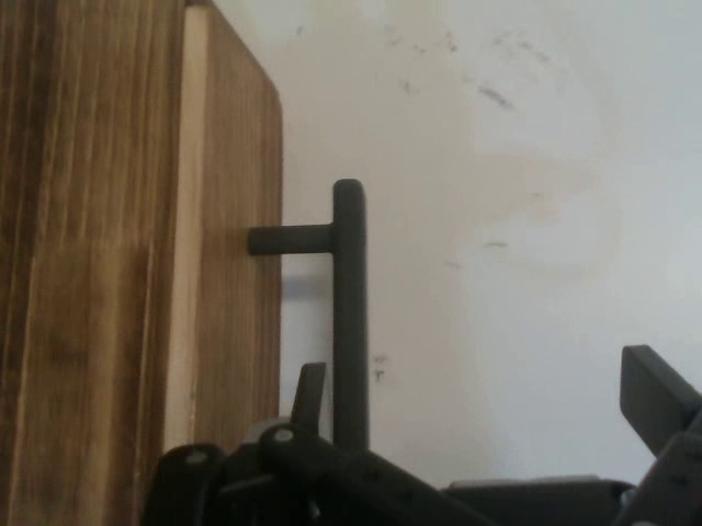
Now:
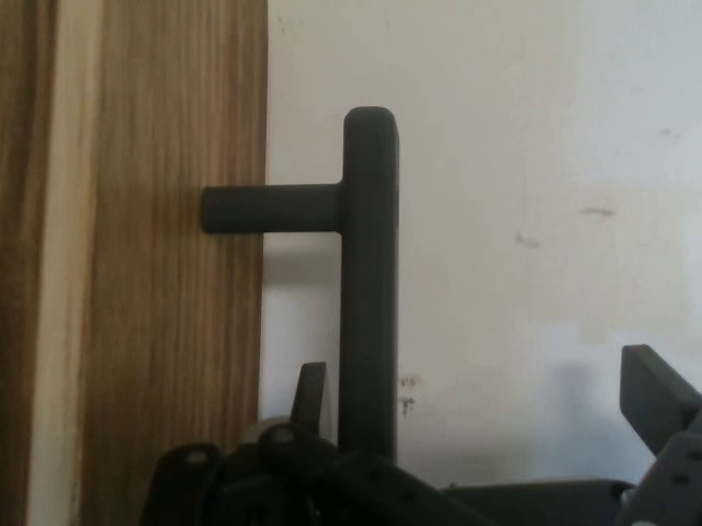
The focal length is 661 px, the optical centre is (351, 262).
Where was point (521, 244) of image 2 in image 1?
[449, 267]
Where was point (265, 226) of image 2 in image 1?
[286, 250]
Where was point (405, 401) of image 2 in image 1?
[377, 372]
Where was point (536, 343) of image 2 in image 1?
[460, 330]
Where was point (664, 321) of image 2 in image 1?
[540, 313]
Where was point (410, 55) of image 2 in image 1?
[375, 148]
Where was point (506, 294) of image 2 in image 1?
[440, 299]
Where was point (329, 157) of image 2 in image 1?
[323, 213]
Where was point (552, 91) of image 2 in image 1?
[466, 169]
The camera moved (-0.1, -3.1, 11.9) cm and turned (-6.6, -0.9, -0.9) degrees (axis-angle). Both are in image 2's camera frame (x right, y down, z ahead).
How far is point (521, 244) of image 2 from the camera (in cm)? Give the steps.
Match in image 1: (449, 267)
Lens distortion: small
Corrected for the turn = (449, 267) rotated by (6.6, 0.9, 0.9) degrees = (461, 192)
Disparity in x = 461 − 521 = -60 px
Pixels from centre = 461 − 351 = 110 px
Depth = (focal length × move right − pixels from centre × move ahead) / disparity = (661 × (-0.1) − 110 × 11.9) / (-60) = (-66.1 − 1309) / (-60) = -1375.1 / (-60) = 22.9 cm
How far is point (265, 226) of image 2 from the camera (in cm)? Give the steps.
Match in image 1: (286, 250)
Lens distortion: small
Corrected for the turn = (286, 250) rotated by (6.6, 0.9, 0.9) degrees = (297, 172)
Disparity in y = 172 − 226 = -54 px
Pixels from centre = 172 − 262 = -90 px
Depth = (focal length × move down − pixels from centre × move ahead) / disparity = (661 × (-3.1) − (-90) × 11.9) / (-54) = (-2049.1 − (-1071)) / (-54) = -978.1 / (-54) = 18.1 cm
